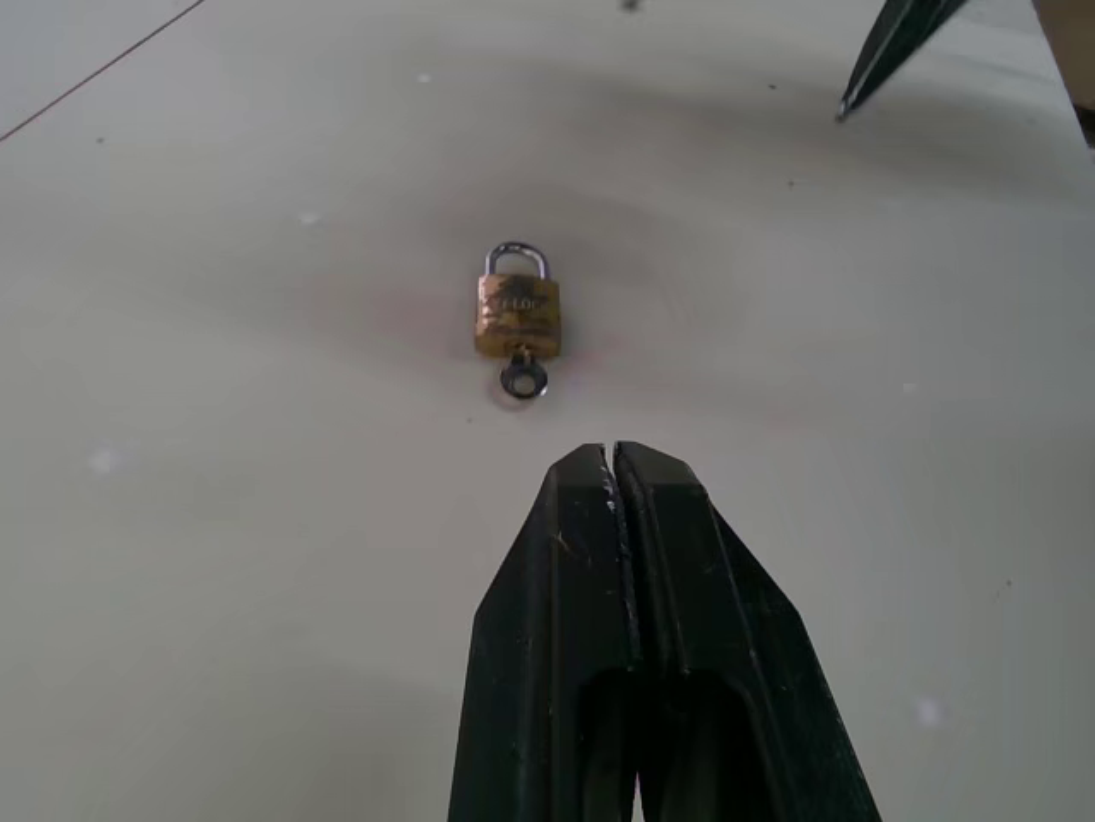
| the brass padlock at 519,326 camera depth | 6.9 inches |
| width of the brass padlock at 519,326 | 0.9 inches |
